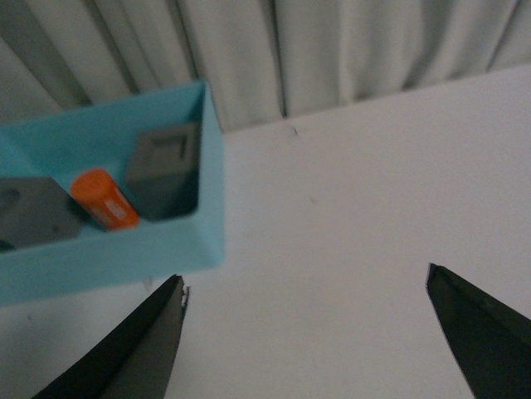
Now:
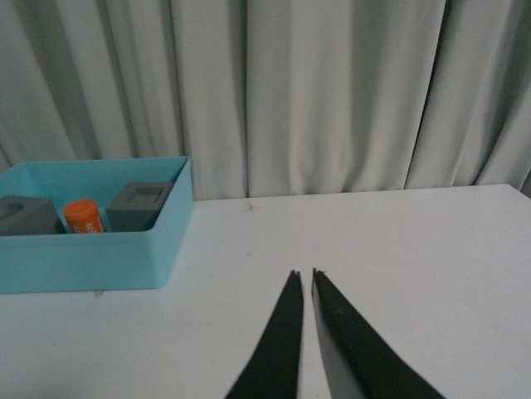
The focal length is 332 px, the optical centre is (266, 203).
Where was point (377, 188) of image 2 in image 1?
[453, 74]
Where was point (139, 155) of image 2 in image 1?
[138, 86]
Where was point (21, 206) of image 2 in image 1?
[16, 193]
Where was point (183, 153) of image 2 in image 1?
[196, 74]
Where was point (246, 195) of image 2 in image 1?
[284, 113]
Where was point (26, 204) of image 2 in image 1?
[22, 190]
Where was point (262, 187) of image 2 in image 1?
[303, 100]
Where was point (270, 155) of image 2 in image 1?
[312, 58]
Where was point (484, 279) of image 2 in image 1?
out of view
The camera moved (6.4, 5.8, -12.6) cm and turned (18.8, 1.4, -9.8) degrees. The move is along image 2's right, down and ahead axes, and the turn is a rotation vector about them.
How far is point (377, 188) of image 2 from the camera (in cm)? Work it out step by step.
Match in image 1: (453, 74)
Lens distortion: small
Without the rotation = (453, 74) rotated by (-18.8, -1.4, 9.8) degrees = (442, 219)
Shift in x = 442 − 377 = 65 px
Pixels from centre = 442 − 266 = 176 px
Depth = (focal length × move right − pixels from centre × move ahead) ÷ shift = (332 × 6.4 − 176 × (-12.6)) ÷ 65 = (2124.8 − (-2217.6)) ÷ 65 = 4342.4 ÷ 65 = 66.8 cm
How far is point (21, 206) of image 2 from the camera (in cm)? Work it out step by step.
Match in image 1: (16, 193)
Lens distortion: small
Without the rotation = (16, 193) rotated by (-18.8, -1.4, 9.8) degrees = (-7, 259)
Shift in y = 259 − 206 = 53 px
Pixels from centre = 259 − 203 = 56 px
Depth = (focal length × move down − pixels from centre × move ahead) ÷ shift = (332 × 5.8 − 56 × (-12.6)) ÷ 53 = (1925.6 − (-705.6)) ÷ 53 = 2631.2 ÷ 53 = 49.6 cm
